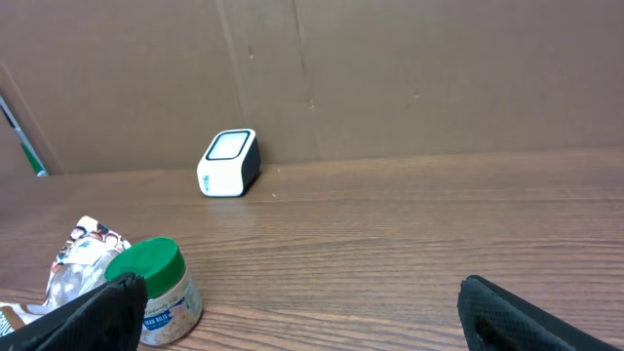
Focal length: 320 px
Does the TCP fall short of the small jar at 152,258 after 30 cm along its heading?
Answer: No.
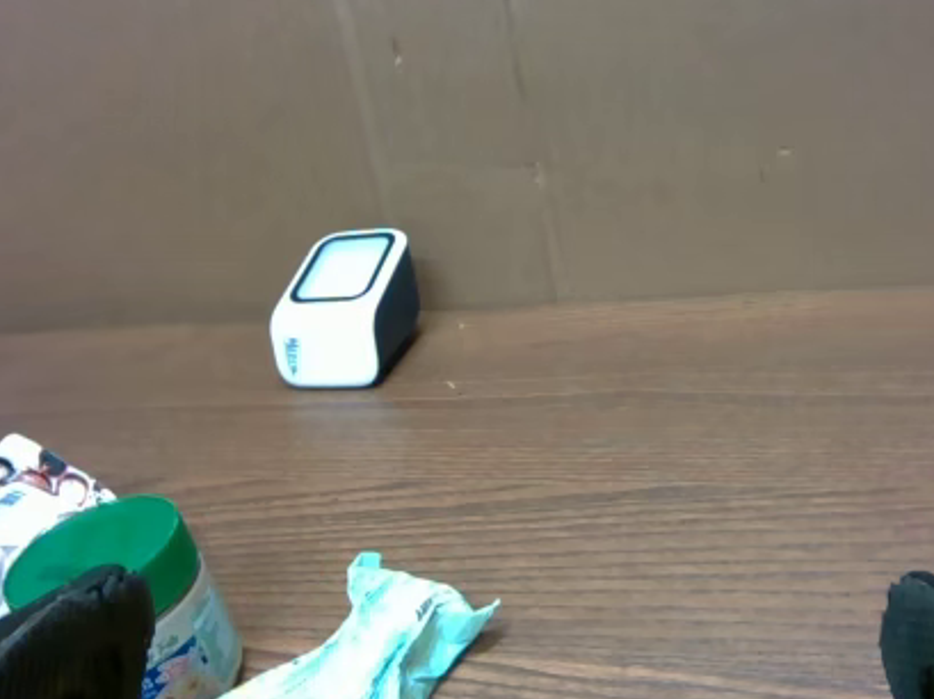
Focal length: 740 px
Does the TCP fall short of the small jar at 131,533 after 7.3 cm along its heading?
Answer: Yes.
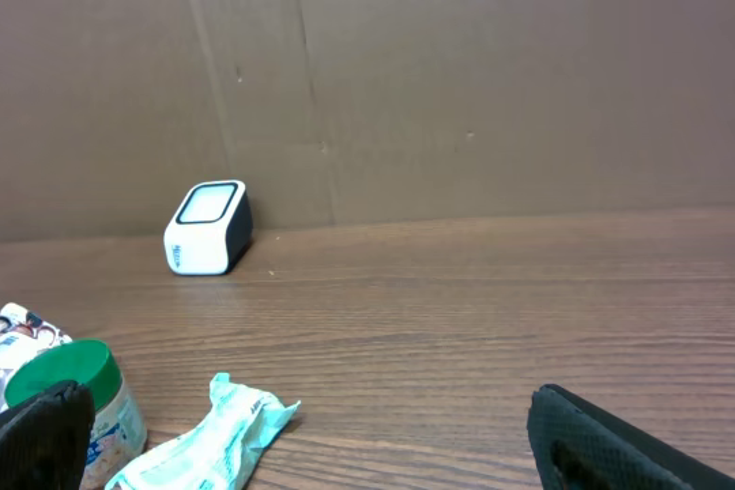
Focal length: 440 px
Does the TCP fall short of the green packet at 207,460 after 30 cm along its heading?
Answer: No.
